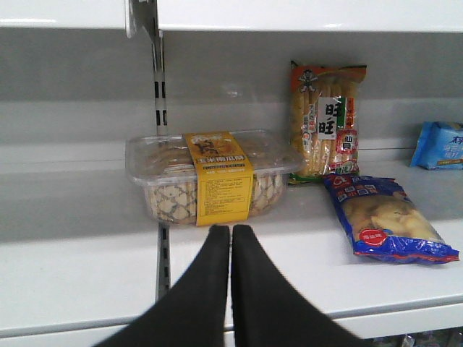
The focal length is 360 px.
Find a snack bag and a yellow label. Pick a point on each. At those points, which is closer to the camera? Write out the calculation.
Snack bag: pixel (323, 92), depth ~ 60.0 cm
Yellow label: pixel (224, 168), depth ~ 46.3 cm
Depths: 46.3 < 60.0
Closer: yellow label
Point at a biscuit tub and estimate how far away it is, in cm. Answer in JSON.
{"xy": [169, 182], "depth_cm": 45.0}
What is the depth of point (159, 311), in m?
0.068
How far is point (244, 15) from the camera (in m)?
0.238
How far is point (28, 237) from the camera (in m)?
0.467
